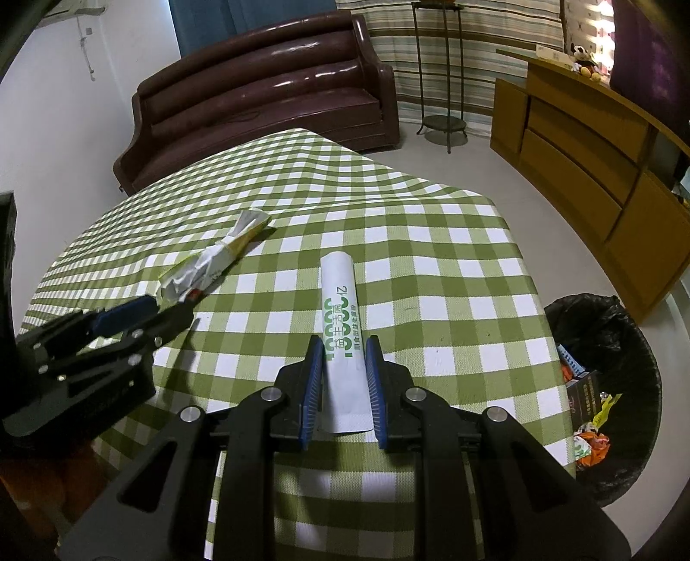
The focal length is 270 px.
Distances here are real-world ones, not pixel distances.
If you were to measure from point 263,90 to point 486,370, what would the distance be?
1.893 metres

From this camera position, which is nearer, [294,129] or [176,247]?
[176,247]

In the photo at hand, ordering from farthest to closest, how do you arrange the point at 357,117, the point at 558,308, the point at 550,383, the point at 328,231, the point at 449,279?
the point at 357,117
the point at 558,308
the point at 328,231
the point at 449,279
the point at 550,383

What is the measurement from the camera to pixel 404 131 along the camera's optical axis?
63.14 inches

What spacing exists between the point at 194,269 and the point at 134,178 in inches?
72.06

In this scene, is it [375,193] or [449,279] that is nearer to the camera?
[449,279]

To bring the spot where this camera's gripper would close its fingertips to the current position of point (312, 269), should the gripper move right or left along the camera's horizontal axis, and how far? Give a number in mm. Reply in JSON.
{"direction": "left", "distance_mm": 22}

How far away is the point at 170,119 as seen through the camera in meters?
1.385

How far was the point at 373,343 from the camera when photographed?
112 millimetres

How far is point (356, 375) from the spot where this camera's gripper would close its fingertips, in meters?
0.022

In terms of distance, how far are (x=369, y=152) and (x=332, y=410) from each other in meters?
1.585

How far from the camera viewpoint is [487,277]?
0.457ft

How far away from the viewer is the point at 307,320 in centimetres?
14.3

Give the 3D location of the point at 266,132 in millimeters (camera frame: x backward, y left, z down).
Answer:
(-1226, 426, -785)

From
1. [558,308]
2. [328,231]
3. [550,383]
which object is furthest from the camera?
[558,308]

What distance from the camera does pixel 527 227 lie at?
0.915 m

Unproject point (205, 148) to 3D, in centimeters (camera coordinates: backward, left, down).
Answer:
(-118.9, 77.6, -72.2)

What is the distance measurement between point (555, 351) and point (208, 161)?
0.511 m

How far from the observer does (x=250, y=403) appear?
71 mm

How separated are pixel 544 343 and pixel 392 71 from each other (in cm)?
148.9

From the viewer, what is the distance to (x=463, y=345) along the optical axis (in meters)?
0.117

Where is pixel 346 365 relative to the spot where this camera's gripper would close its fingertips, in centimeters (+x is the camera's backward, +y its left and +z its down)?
(2.0, 0.1, 0.0)

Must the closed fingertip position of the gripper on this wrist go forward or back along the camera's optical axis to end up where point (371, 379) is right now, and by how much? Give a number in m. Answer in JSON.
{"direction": "back", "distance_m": 0.034}

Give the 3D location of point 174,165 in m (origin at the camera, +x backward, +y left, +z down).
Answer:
(-1.206, 0.998, -0.661)

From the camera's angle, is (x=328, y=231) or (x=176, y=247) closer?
(x=328, y=231)

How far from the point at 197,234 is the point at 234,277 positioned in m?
0.085

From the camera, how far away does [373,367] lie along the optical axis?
94 millimetres
